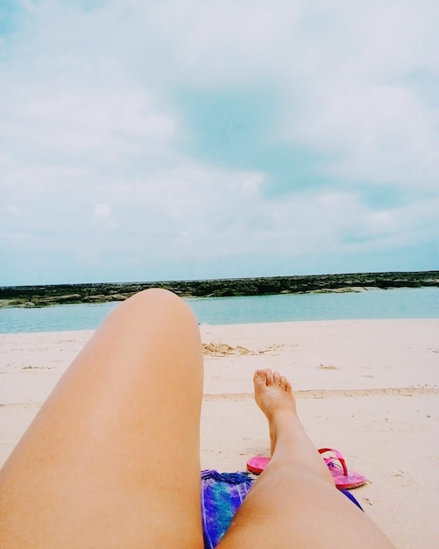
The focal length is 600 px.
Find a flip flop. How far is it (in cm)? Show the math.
Pixel: (334, 469)
Endpoints: (247, 461), (365, 477)
Size in pixels = sqrt((365 - 247)**2 + (477 - 461)**2) = 119 px
Physical size ~ 25.0 cm
Distance from the camera = focal length * physical size / size in pixels = 600 * 25.0 / 119 = 126.1 cm
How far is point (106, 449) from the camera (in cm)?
72.8
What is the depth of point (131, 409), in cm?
75.9
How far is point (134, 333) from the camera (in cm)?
82.9
